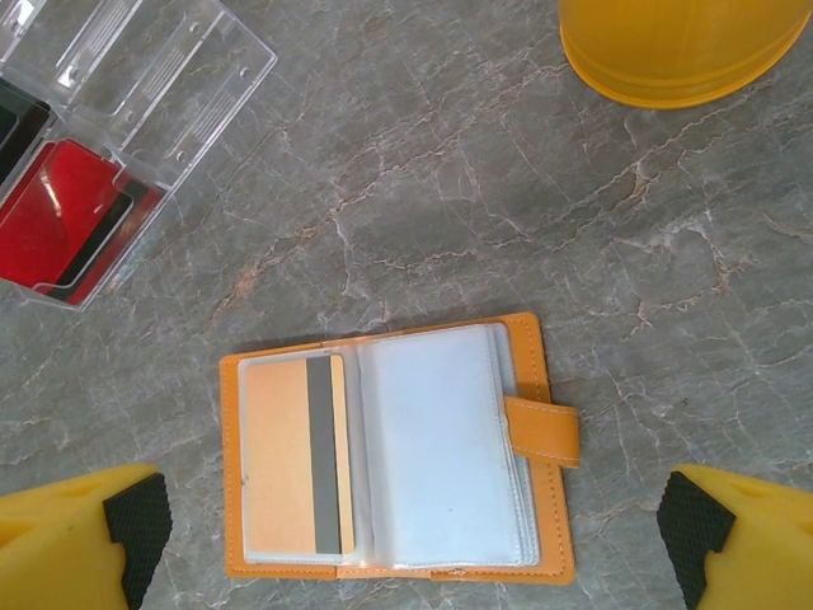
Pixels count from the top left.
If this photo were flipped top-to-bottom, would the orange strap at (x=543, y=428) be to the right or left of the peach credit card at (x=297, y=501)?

right

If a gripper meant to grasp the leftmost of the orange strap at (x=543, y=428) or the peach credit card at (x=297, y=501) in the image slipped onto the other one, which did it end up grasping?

the orange strap

